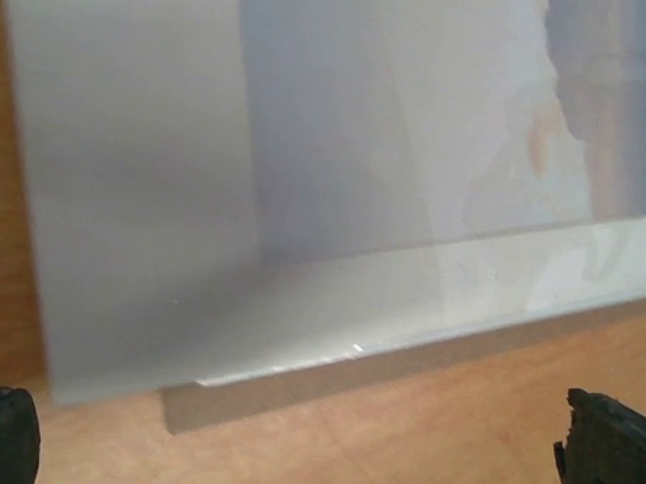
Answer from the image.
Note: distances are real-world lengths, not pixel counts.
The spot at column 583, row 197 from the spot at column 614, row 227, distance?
1.7cm
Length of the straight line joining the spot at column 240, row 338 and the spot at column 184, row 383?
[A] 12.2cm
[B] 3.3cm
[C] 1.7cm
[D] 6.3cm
C
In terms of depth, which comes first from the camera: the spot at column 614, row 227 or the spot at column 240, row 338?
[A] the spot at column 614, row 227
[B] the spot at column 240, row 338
B
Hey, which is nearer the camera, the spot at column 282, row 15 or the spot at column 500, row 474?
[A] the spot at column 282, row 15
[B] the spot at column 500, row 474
A
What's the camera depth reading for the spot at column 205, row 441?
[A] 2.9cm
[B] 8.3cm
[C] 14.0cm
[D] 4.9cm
C
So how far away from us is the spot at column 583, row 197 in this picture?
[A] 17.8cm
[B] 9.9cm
A
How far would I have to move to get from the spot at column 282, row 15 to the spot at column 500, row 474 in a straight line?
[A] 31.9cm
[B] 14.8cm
B
